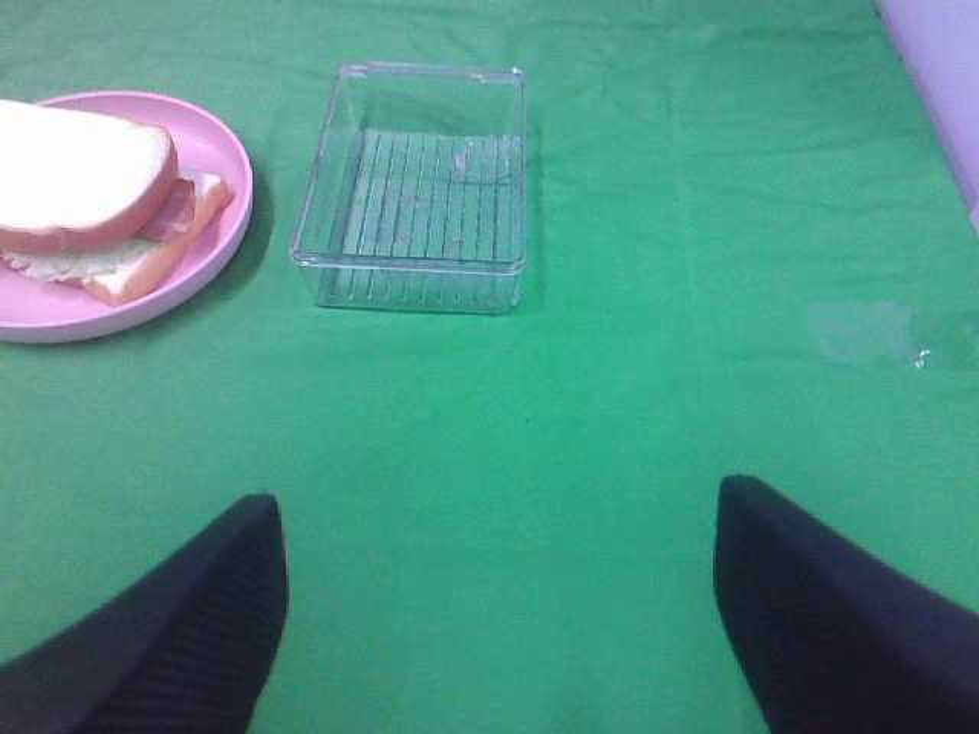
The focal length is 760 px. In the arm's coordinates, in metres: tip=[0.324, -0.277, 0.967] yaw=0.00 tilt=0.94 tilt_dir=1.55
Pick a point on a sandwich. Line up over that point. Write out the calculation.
Sandwich: at (92, 190)
Spot straight below the gripper: (462, 722)
Offset right in the picture ≈ -0.212 m
Offset up in the picture ≈ 0.272 m
Picture right, in the arm's axes = (cos(yaw), sin(yaw)) = (cos(0.00), sin(0.00)) = (1.000, 0.000)
Picture up, in the arm's axes = (-sin(yaw), cos(yaw)) = (0.000, 1.000)
Move = offset right · picture right + offset up · picture up = -0.212 · (1.000, 0.000) + 0.272 · (0.000, 1.000) = (-0.212, 0.272) m
Target = tip + move = (0.324, -0.277) + (-0.212, 0.272) = (0.112, -0.005) m
Distance to move = √((-0.212)² + 0.272²) = 0.345 m
Lined up before the move (within 0.02 m)? 0.345 ≥ 0.02, so no
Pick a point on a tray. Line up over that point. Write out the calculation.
Tray: at (415, 184)
Spot straight below the gripper: (462, 722)
Offset right in the picture ≈ -0.034 m
Offset up in the picture ≈ 0.338 m
Picture right, in the arm's axes = (cos(yaw), sin(yaw)) = (cos(0.00), sin(0.00)) = (1.000, 0.000)
Picture up, in the arm's axes = (-sin(yaw), cos(yaw)) = (0.000, 1.000)
Move = offset right · picture right + offset up · picture up = -0.034 · (1.000, 0.000) + 0.338 · (0.000, 1.000) = (-0.034, 0.338) m
Target = tip + move = (0.324, -0.277) + (-0.034, 0.338) = (0.290, 0.061) m
Distance to move = √((-0.034)² + 0.338²) = 0.340 m
Lined up before the move (within 0.02 m)? 0.340 ≥ 0.02, so no
